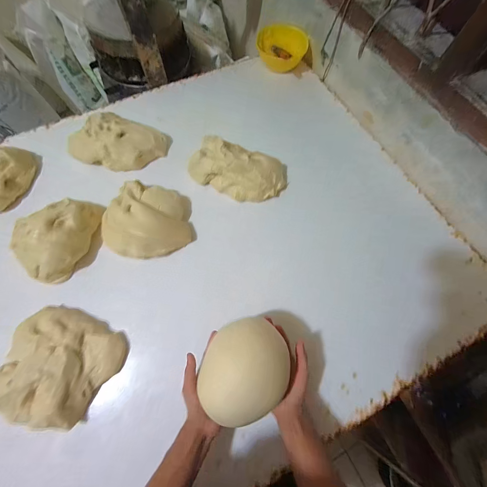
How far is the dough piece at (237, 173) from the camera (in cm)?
60.2
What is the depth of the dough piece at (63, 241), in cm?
52.6
